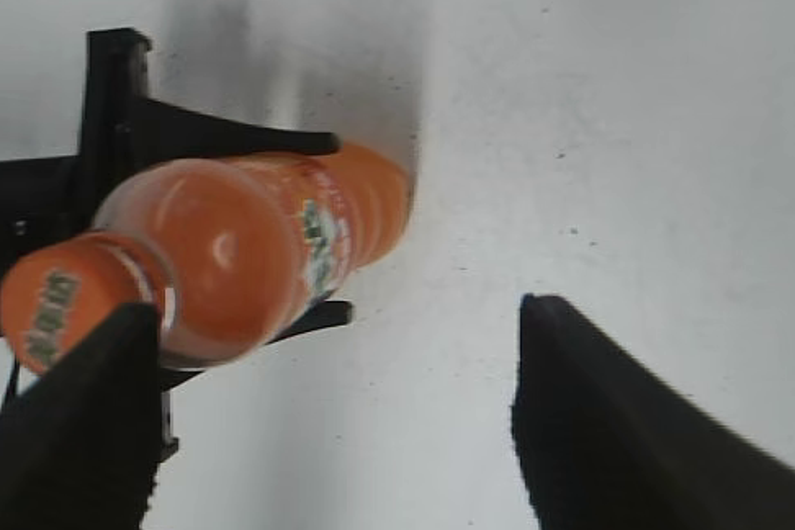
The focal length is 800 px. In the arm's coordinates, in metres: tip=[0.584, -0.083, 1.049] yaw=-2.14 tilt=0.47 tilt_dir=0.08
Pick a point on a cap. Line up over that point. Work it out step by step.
Cap: at (67, 306)
Where the gripper would land: (496, 215)
Gap right in the picture ≈ -0.065 m
Gap up in the picture ≈ 0.000 m
Picture right, in the arm's axes = (cos(yaw), sin(yaw)) = (cos(-2.14), sin(-2.14)) = (-0.539, -0.842)
Picture up, in the arm's axes = (-sin(yaw), cos(yaw)) = (0.842, -0.539)
Move = gap right × picture right + gap up × picture up = -0.065 × (-0.539, -0.842) + 0.000 × (0.842, -0.539) = (0.035, 0.055) m
Goal = tip + move = (0.584, -0.083) + (0.035, 0.055) = (0.619, -0.028) m
Distance to move = √(0.035² + 0.055²) = 0.065 m
Lined up before the move (within 0.02 m)? 0.065 ≥ 0.02, so no
